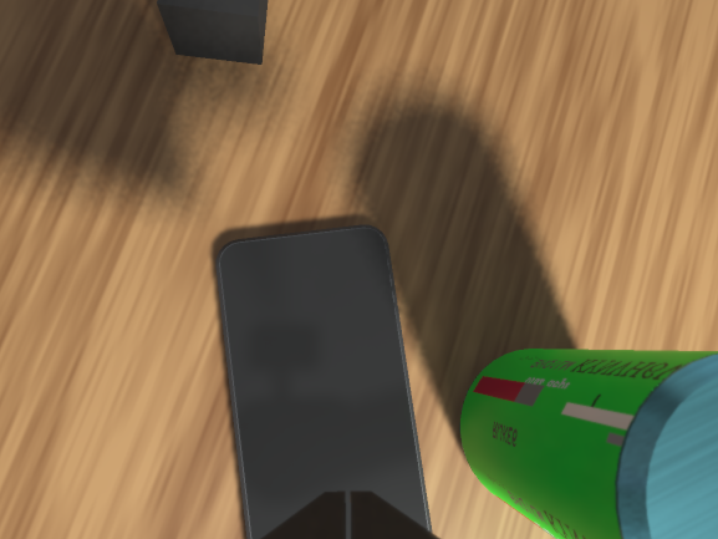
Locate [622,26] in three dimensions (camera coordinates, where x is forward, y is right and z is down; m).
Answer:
(0.277, 0.130, -0.120)

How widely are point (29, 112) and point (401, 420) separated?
7.92 inches

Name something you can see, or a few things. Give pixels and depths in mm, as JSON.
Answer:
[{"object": "cube", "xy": [215, 11], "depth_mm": 212}, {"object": "can", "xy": [621, 451], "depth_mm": 126}, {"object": "phone", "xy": [317, 375], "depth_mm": 227}]

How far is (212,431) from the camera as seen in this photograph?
0.23m

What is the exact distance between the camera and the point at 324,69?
0.832ft

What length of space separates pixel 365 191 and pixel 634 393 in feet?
0.48

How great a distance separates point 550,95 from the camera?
267 millimetres

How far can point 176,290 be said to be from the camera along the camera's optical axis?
9.15 inches

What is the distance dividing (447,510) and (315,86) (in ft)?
0.63

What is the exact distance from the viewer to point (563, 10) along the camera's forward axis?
0.898ft

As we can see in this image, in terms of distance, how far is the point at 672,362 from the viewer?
0.14m

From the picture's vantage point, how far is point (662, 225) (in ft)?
0.87

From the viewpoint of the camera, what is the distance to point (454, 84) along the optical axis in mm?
261

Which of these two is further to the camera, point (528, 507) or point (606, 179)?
point (606, 179)

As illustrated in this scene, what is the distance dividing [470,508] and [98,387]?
6.31 inches

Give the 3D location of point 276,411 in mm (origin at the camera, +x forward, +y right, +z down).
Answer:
(223, -33, 56)

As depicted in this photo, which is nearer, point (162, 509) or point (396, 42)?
point (162, 509)

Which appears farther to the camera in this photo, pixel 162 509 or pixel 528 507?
pixel 162 509
